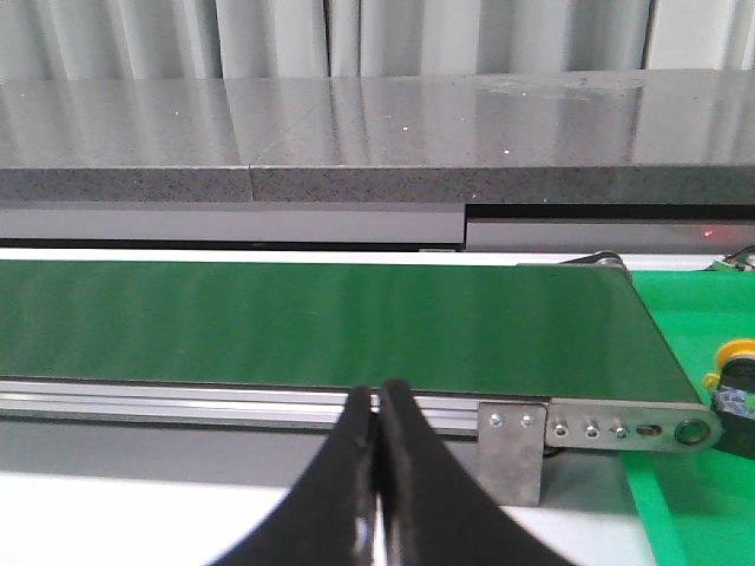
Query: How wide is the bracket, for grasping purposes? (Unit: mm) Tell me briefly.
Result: The true width of the bracket is 32 mm.
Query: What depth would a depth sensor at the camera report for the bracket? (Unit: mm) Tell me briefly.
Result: Seen from the camera, the bracket lies at a depth of 292 mm.
